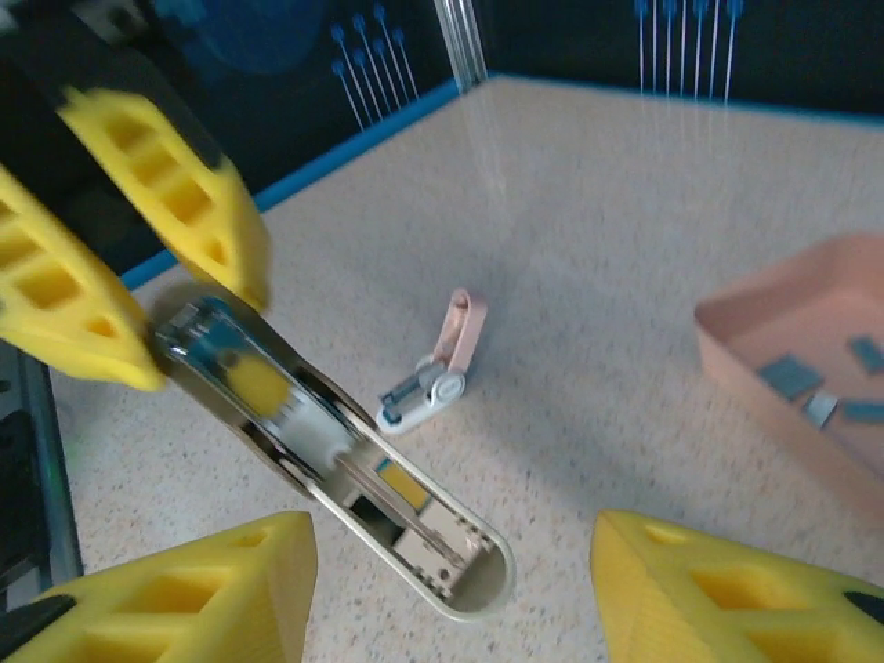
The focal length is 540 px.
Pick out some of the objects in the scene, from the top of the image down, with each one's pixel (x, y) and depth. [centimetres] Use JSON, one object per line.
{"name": "pink tray", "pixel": [808, 305], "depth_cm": 34.9}
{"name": "small gray-blue piece", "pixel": [788, 375], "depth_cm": 31.4}
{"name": "pink and white clip", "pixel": [438, 380], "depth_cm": 36.4}
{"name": "small gray-blue piece", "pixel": [821, 406], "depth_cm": 29.5}

